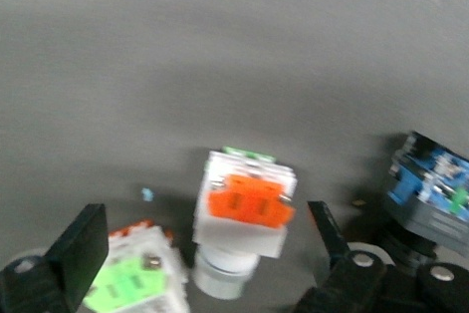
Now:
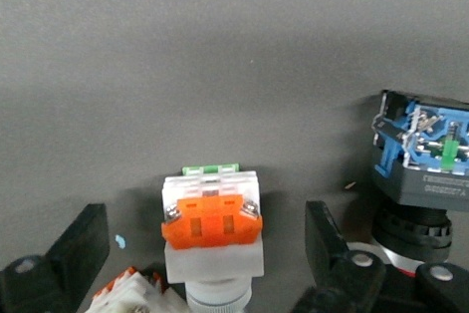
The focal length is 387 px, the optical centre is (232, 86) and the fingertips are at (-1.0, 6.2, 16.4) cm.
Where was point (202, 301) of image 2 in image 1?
[213, 264]
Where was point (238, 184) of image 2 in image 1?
[277, 175]
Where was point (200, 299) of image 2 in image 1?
[212, 262]
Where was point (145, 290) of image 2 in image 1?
[161, 243]
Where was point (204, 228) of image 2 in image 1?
[241, 204]
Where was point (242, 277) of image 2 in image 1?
[255, 254]
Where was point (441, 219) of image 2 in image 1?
[430, 251]
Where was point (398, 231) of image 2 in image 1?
[395, 251]
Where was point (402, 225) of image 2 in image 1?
[399, 247]
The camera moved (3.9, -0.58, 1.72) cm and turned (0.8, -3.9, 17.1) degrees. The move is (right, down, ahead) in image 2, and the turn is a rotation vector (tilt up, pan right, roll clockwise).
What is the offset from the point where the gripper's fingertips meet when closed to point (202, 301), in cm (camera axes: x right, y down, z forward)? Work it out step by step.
Match in image 1: (213, 264)
Lens distortion: small
Corrected for the turn = (213, 264) rotated by (-0.8, 3.9, -17.1) degrees = (293, 265)
Disparity in x = 293 − 202 = 91 px
Pixels from centre = 293 − 232 = 61 px
Depth = (focal length × move right − pixels from centre × move ahead) / disparity = (387 × 3.9 − 61 × 1.72) / 91 = (1509.3 − 104.92) / 91 = 1404.38 / 91 = 15.4 cm
Right of the camera = (x − centre x) × depth / focal length = (202 − 232) × 15.4 / 387 = -1.2 cm
Down from the camera = (y − centre y) × depth / focal length = (301 − 86) × 15.4 / 387 = 8.6 cm
Offset = (right, down, depth) − fingertips = (-1.2, 8.6, 15.4) − (-1.0, 6.2, 16.4) = (-0.2, 2.4, -1.0) cm
Between the fingers? no
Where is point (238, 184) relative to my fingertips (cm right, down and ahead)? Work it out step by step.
Match in image 1: (277, 175)
Lens distortion: small
Corrected for the turn = (277, 175) rotated by (-0.8, 3.9, -17.1) degrees = (329, 160)
Disparity in x = 329 − 238 = 91 px
Pixels from centre = 329 − 232 = 97 px
Depth = (focal length × move right − pixels from centre × move ahead) / disparity = (387 × 3.9 − 97 × 1.72) / 91 = (1509.3 − 166.84) / 91 = 1342.46 / 91 = 14.8 cm
Right of the camera = (x − centre x) × depth / focal length = (238 − 232) × 14.8 / 387 = 0.2 cm
Down from the camera = (y − centre y) × depth / focal length = (184 − 86) × 14.8 / 387 = 3.7 cm
Offset = (right, down, depth) − fingertips = (0.2, 3.7, 14.8) − (-1.0, 6.2, 16.4) = (1.2, -2.5, -1.6) cm
Between the fingers? no
